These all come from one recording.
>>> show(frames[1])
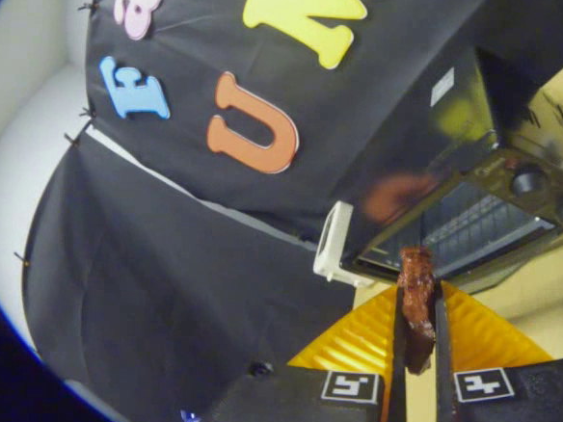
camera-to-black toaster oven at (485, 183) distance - 21.3 cm
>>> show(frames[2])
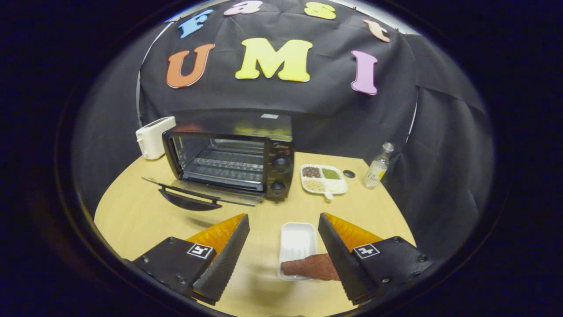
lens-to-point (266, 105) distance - 53.3 cm
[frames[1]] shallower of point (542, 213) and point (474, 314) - point (474, 314)
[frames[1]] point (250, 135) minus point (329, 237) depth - 15.6 cm
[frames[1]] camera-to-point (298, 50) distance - 62.4 cm
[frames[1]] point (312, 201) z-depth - 103.3 cm
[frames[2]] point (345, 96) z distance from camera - 50.5 cm
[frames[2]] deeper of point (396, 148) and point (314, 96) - point (396, 148)
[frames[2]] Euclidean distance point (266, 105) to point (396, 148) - 71.5 cm
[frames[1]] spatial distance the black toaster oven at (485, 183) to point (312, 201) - 82.2 cm
